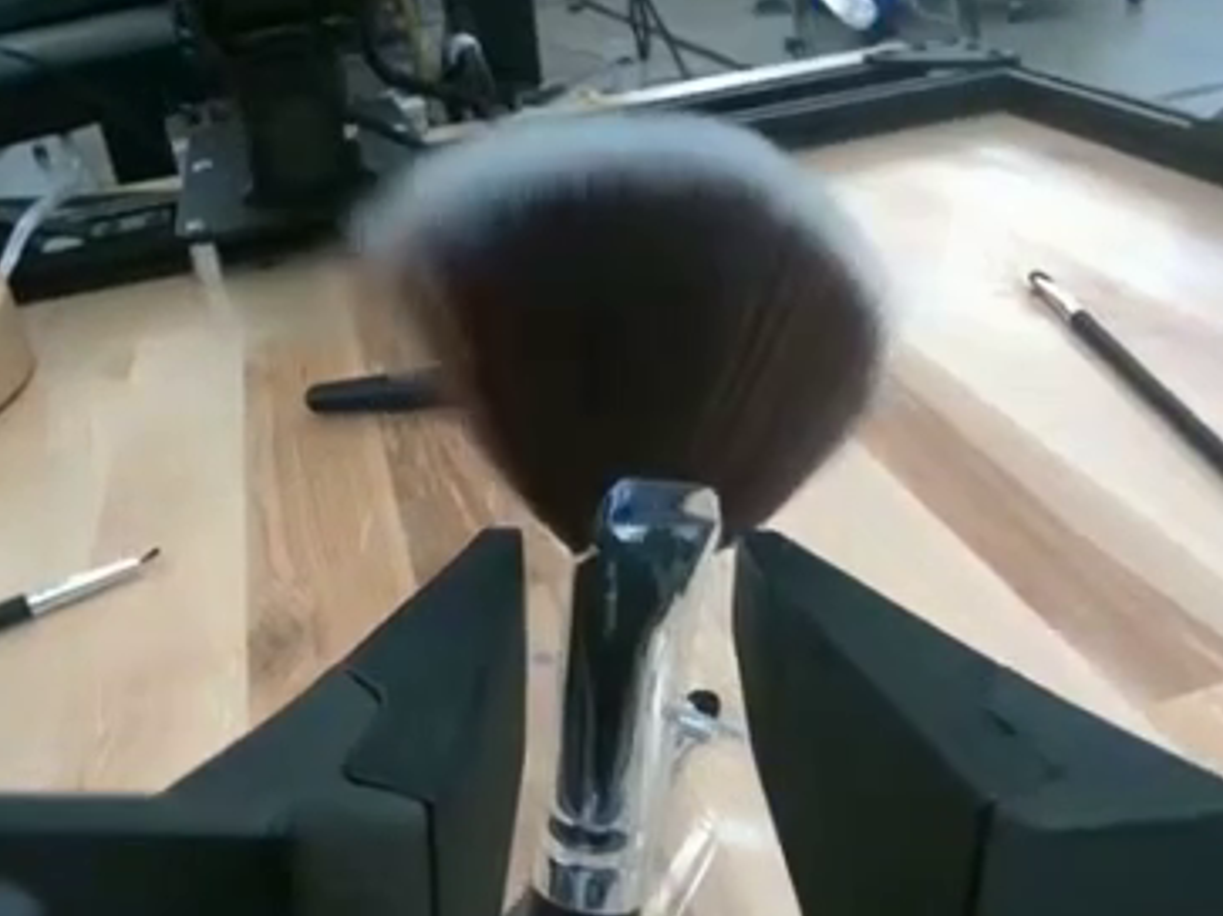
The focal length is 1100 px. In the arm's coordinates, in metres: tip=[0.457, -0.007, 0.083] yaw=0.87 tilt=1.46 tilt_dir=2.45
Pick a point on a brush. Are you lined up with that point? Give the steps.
Brush: at (624, 267)
Going straight down, the gripper lands at: (632, 565)
Error right in the picture ≈ 0.000 m
Error up in the picture ≈ 0.004 m
Picture right, in the arm's axes = (cos(yaw), sin(yaw)) = (cos(0.87), sin(0.87)) = (0.645, 0.764)
Picture up, in the arm's axes = (-sin(yaw), cos(yaw)) = (-0.764, 0.645)
Move = error right × picture right + error up × picture up = 0.000 × (0.645, 0.764) + 0.004 × (-0.764, 0.645) = (-0.003, 0.003) m
New position = tip + move = (0.457, -0.007) + (-0.003, 0.003) = (0.454, -0.004) m
Length of the move = √((-0.003)² + 0.003²) = 0.004 m
Lined up (within 0.02 m)? 0.004 < 0.02, so yes
